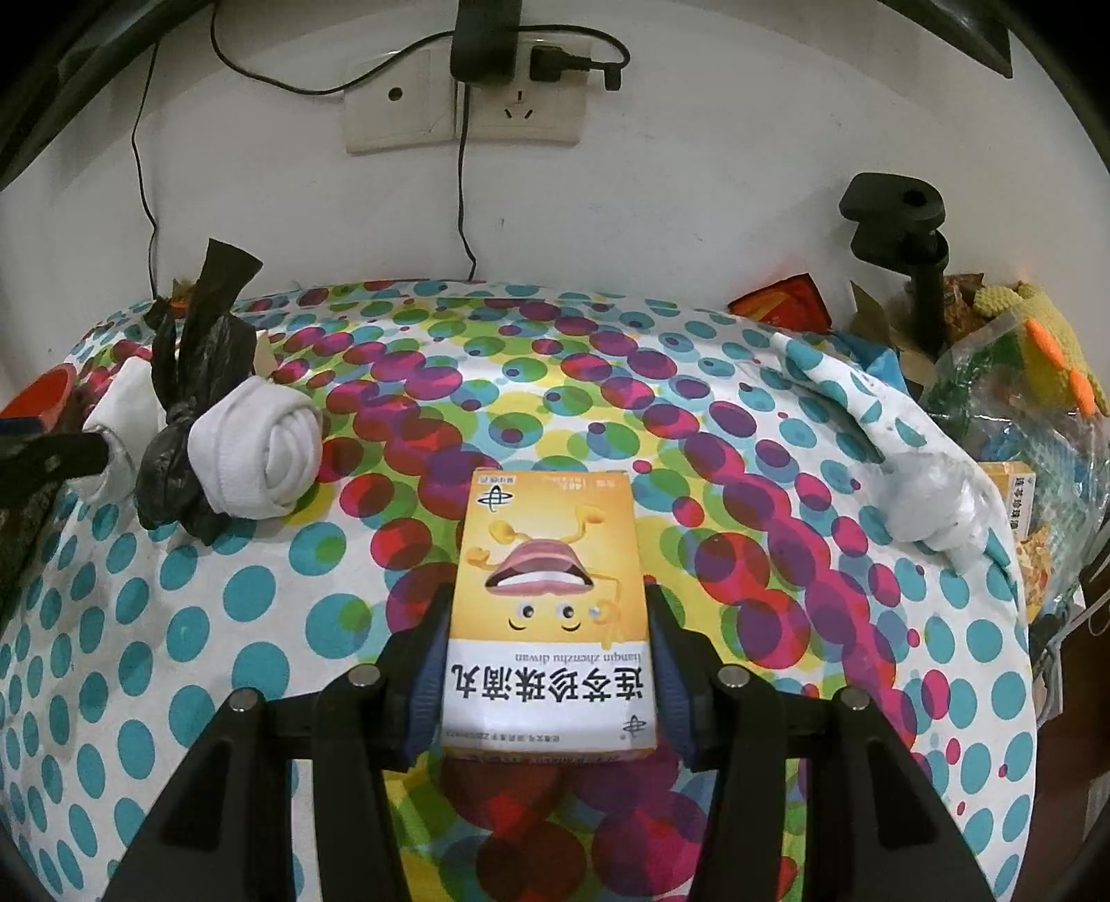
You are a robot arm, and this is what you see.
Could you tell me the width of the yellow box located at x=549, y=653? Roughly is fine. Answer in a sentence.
A gripper closing on the yellow box located at x=549, y=653 needs an opening of about 2 inches.
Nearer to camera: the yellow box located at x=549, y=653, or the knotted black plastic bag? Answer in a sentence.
Out of the yellow box located at x=549, y=653 and the knotted black plastic bag, closest to the camera is the yellow box.
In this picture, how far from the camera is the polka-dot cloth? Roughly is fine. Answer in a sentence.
The range from the camera to the polka-dot cloth is 8 inches.
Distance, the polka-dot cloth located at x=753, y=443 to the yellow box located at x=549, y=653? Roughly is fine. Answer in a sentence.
The distance separating the polka-dot cloth located at x=753, y=443 and the yellow box located at x=549, y=653 is roughly 6 inches.
